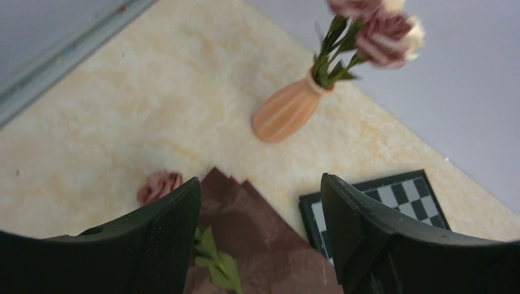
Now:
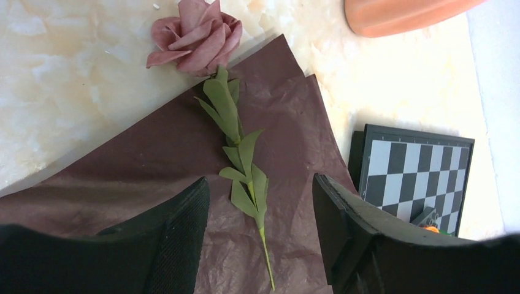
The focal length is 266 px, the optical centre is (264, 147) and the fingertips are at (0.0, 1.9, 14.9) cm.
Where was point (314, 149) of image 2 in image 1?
[265, 227]
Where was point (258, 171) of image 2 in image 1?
[224, 255]
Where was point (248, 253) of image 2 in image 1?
out of view
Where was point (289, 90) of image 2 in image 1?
[231, 196]
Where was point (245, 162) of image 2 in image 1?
[211, 251]
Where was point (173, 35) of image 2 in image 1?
[147, 194]
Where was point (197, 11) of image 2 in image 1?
[155, 179]
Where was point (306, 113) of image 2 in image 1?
[249, 205]
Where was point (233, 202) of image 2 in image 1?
[214, 283]
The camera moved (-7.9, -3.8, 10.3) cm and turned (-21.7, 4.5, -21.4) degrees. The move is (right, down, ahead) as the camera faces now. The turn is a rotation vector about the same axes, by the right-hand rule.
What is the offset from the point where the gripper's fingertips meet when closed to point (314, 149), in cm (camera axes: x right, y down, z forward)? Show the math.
In image 1: (265, 227)
Lens distortion: small
With the camera's turn undone = (265, 227) rotated by (21.7, -4.5, 21.4) degrees = (235, 117)
Disparity in x = 235 - 314 = -79 px
Pixels from centre = 235 - 264 = -29 px
Depth = (focal length × move right - pixels from centre × move ahead) / disparity = (266 × (-7.9) - (-29) × 10.3) / (-79) = (-2101.4 - (-298.7)) / (-79) = -1802.7 / (-79) = 22.8 cm
Right of the camera = (x - centre x) × depth / focal length = (314 - 264) × 22.8 / 266 = 4.3 cm
Down from the camera = (y - centre y) × depth / focal length = (149 - 147) × 22.8 / 266 = 0.2 cm
Offset = (right, down, depth) - fingertips = (4.3, 0.2, 22.8) - (0.0, 1.9, 14.9) = (4.3, -1.7, 7.9) cm
Between the fingers? no
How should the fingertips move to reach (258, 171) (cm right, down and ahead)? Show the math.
In image 1: (224, 255)
Lens distortion: small
With the camera's turn undone = (224, 255) rotated by (21.7, -4.5, 21.4) degrees = (189, 128)
Disparity in x = 189 - 258 = -69 px
Pixels from centre = 189 - 264 = -75 px
Depth = (focal length × move right - pixels from centre × move ahead) / disparity = (266 × (-7.9) - (-75) × 10.3) / (-69) = (-2101.4 - (-772.5)) / (-69) = -1328.9 / (-69) = 19.3 cm
Right of the camera = (x - centre x) × depth / focal length = (258 - 264) × 19.3 / 266 = -0.4 cm
Down from the camera = (y - centre y) × depth / focal length = (171 - 147) × 19.3 / 266 = 1.7 cm
Offset = (right, down, depth) - fingertips = (-0.4, 1.7, 19.3) - (0.0, 1.9, 14.9) = (-0.4, -0.2, 4.4) cm
Between the fingers? no
